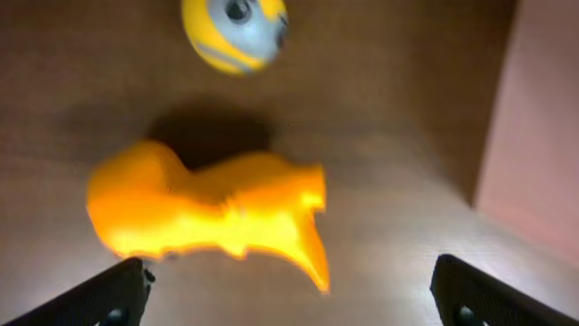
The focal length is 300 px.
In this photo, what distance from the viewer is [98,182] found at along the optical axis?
16.9cm

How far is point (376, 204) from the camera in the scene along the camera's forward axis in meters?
0.23

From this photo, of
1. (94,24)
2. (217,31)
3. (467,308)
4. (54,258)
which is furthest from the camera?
(54,258)

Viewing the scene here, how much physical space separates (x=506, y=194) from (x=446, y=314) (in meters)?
0.16

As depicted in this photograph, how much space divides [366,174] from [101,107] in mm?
197

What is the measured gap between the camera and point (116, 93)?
0.21 m

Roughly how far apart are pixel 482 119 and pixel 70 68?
298 mm

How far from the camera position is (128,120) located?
214 mm

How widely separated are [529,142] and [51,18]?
325 mm

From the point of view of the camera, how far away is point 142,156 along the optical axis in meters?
0.17

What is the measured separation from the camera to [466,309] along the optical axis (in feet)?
0.26

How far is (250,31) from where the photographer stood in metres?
0.16

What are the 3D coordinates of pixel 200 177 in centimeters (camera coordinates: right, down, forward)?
(-5.2, 0.8, 17.8)

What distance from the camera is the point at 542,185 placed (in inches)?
7.14

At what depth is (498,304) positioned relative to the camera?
6.6 centimetres

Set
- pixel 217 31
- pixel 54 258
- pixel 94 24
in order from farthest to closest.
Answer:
1. pixel 54 258
2. pixel 94 24
3. pixel 217 31

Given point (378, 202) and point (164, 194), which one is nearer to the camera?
point (164, 194)

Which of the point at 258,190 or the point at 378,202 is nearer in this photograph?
the point at 258,190

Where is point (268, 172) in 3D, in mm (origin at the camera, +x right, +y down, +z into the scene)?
(-12, 6, 172)

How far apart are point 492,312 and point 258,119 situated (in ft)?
0.58

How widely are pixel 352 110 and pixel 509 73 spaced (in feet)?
0.38

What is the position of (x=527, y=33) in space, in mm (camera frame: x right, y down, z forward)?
(161, -87, 200)

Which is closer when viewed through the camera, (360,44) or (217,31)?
(217,31)
